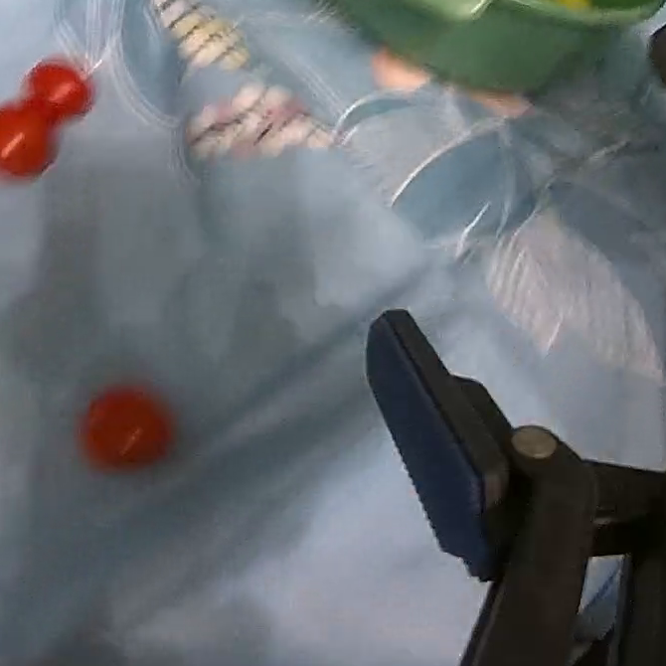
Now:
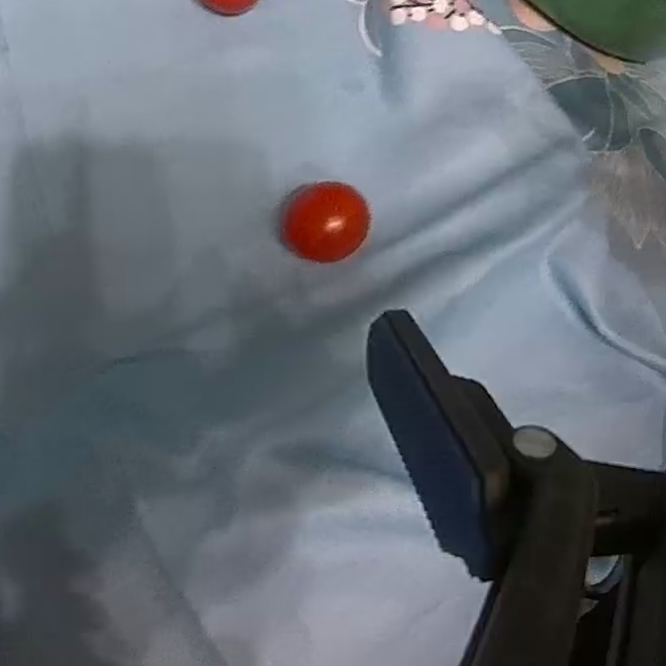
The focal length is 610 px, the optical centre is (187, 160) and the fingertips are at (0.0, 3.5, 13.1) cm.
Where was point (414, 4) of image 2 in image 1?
[220, 127]
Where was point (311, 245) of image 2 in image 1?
[113, 456]
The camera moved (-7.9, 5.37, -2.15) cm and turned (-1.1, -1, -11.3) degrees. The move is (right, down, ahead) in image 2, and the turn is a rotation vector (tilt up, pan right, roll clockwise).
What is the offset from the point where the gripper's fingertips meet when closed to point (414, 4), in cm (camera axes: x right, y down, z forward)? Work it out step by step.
Match in image 1: (220, 127)
Lens distortion: too large to triangulate
Depth by eye ~ 24.5 cm
Right of the camera ~ 9.8 cm
Down from the camera ~ -6.8 cm
From the fingertips = (right, down, depth) - fingertips = (9.8, -6.8, 24.5) - (0.0, 3.5, 13.1) = (9.8, -10.3, 11.4) cm
Between the fingers? no
